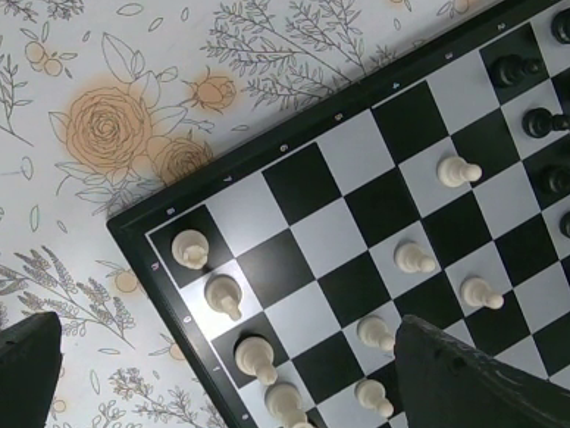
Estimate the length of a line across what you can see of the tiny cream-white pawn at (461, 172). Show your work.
Actual size ≈ 2.1 cm
Edges: (438, 172), (481, 172)
Size in the image = 481 - 438 = 43 px
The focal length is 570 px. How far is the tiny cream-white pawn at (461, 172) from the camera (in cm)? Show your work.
Depth = focal length * actual size / size in the image = 570 * 2.1 / 43 = 27.8 cm
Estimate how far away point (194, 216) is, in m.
0.280
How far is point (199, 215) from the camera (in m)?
0.280
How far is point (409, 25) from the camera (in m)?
0.296
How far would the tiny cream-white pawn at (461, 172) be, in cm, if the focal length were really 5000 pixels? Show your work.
Depth = focal length * actual size / size in the image = 5000 * 2.1 / 43 = 244.2 cm
